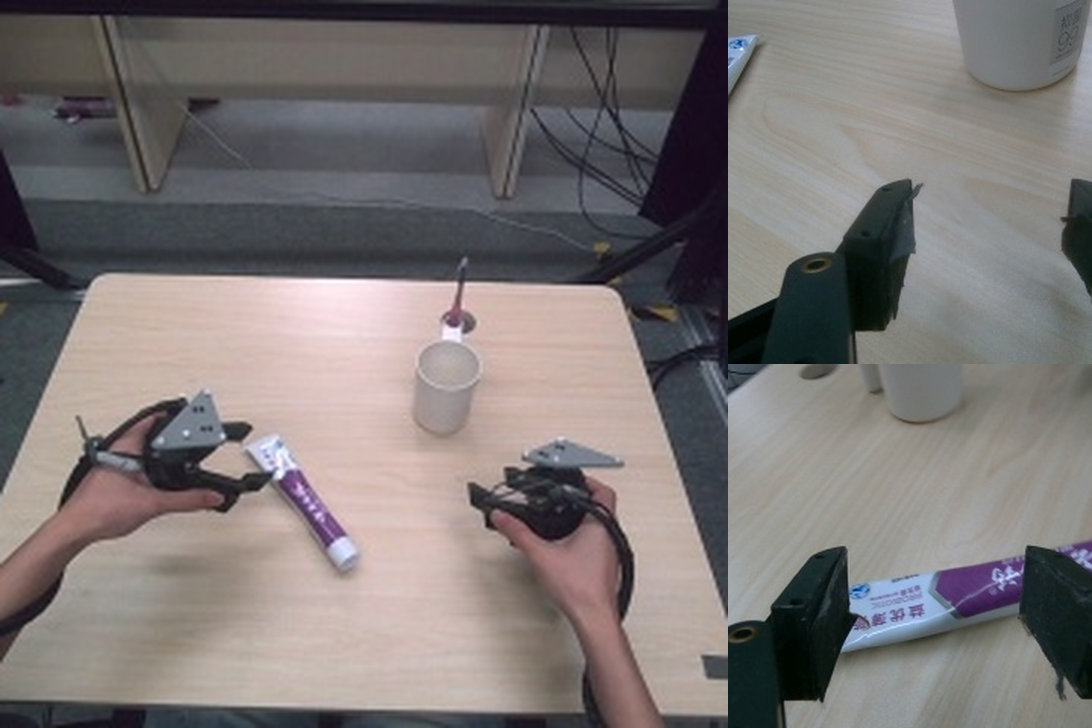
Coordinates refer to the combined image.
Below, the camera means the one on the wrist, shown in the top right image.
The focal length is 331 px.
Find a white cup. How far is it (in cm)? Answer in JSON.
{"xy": [1024, 41], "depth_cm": 15.9}
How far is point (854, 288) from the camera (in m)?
0.069
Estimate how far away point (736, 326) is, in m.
0.059
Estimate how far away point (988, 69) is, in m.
0.180
